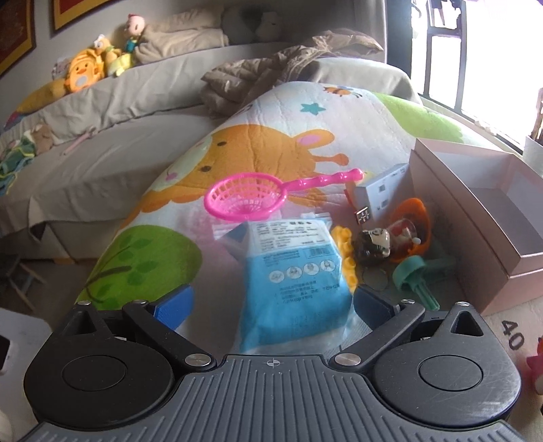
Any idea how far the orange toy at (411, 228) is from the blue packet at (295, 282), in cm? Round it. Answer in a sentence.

Measured in 3D, the distance from the orange toy at (411, 228) to the blue packet at (295, 282) is 11 centimeters.

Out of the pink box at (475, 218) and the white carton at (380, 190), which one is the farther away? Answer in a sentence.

Of the pink box at (475, 218) and the white carton at (380, 190), the more remote from the camera is the white carton.

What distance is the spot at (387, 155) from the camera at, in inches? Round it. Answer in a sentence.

Measured from the camera, the spot at (387, 155) is 14 inches away.

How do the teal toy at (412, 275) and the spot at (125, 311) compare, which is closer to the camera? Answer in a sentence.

Of the teal toy at (412, 275) and the spot at (125, 311), the camera is closer to the spot at (125, 311).

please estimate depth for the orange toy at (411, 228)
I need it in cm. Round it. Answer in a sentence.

Relative to the camera, the orange toy at (411, 228) sits at a depth of 19 centimeters.

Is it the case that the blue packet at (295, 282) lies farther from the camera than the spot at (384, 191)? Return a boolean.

false

